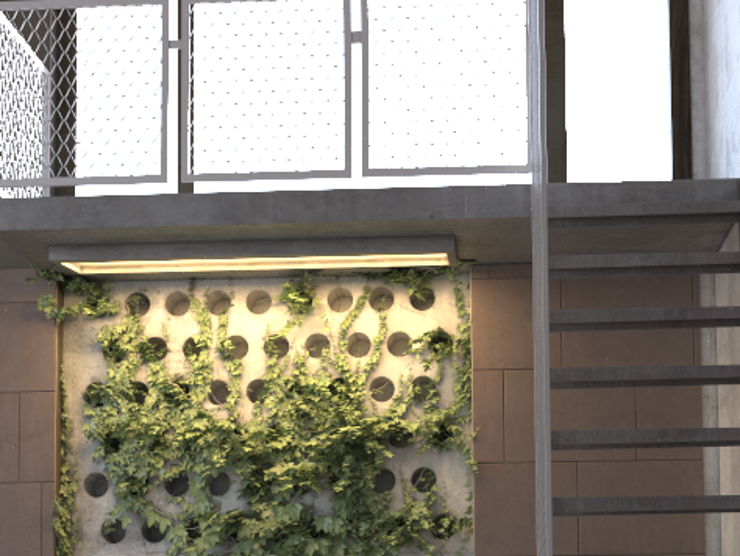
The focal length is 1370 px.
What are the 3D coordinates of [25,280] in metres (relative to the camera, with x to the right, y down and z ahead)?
(-1.85, 0.03, 7.61)

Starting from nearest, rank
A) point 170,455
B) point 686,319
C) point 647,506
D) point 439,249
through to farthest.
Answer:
point 647,506 → point 686,319 → point 439,249 → point 170,455

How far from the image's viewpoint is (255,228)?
6931mm

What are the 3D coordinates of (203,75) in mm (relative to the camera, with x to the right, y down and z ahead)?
(-936, -1116, 8183)

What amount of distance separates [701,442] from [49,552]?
3.70 m

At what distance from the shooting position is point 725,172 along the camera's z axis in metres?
7.13

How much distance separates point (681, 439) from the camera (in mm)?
5473

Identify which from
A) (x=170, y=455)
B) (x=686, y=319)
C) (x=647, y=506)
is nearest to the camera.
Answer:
(x=647, y=506)

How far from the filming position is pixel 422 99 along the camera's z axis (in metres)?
8.03

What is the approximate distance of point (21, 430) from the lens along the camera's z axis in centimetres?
760

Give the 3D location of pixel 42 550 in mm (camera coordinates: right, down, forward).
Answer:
(-1789, 1475, 7416)

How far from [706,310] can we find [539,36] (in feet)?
4.71

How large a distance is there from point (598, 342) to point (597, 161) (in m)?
1.09

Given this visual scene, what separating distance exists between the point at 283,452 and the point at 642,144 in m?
2.63

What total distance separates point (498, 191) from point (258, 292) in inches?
68.5

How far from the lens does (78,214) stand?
6952 mm

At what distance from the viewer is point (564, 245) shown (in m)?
7.21

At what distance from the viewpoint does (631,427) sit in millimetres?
7232

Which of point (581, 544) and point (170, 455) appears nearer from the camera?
point (581, 544)

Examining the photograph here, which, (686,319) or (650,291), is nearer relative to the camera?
(686,319)

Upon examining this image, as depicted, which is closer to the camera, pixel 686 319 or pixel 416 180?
pixel 686 319

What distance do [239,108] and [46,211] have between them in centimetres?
156

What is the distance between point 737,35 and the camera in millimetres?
6836
